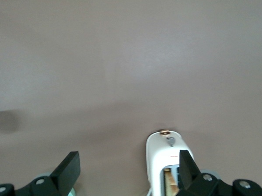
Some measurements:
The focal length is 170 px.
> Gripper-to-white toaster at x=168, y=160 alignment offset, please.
9.7 cm to the right and 18.4 cm down, then it's aligned.
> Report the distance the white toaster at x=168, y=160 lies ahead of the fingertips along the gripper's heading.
Approximately 31.8 cm.
